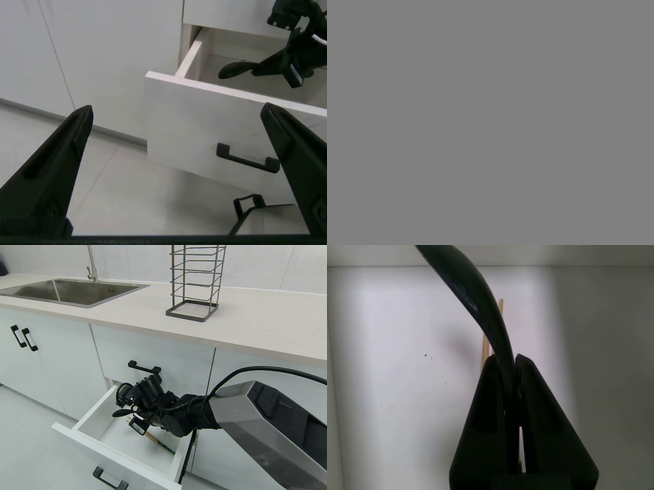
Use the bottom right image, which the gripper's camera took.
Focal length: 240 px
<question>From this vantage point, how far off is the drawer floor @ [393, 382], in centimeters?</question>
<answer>approx. 22.6 cm</answer>
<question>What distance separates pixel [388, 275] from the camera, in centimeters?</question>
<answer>approx. 23.4 cm</answer>
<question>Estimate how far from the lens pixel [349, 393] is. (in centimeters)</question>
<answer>approx. 21.8 cm</answer>
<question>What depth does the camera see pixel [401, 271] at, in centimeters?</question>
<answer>approx. 23.7 cm</answer>
